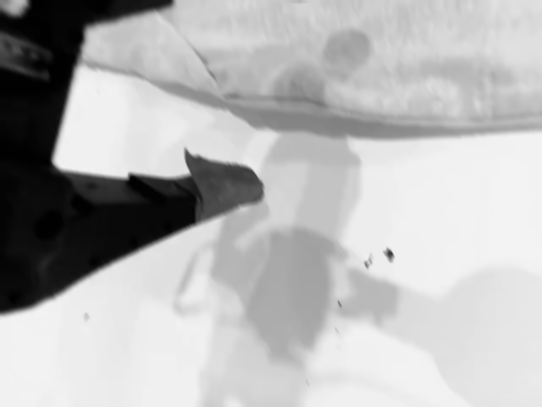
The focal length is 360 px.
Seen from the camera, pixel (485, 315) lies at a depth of eleven centimetres.
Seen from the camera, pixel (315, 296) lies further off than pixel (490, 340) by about three centimetres.
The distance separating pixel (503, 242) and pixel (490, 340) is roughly three centimetres.
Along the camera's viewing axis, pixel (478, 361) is eleven centimetres out.
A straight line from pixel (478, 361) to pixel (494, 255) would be three centimetres long.
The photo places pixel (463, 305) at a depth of eleven centimetres.
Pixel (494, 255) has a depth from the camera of eleven centimetres.
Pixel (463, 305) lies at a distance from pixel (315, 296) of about five centimetres.
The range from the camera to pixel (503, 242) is eleven centimetres.
